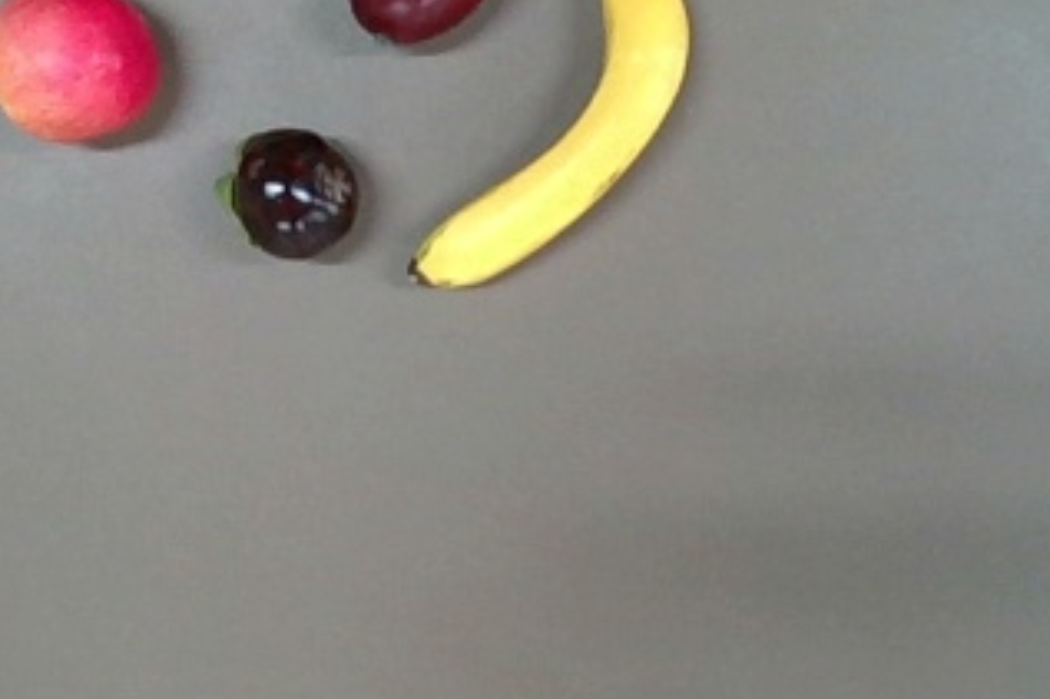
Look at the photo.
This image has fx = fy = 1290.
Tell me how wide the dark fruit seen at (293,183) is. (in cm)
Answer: 5.5 cm
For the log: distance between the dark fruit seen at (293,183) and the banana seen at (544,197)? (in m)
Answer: 0.115 m
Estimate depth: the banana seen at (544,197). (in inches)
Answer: 23.2 in
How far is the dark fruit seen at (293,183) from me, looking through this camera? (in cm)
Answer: 58.3 cm
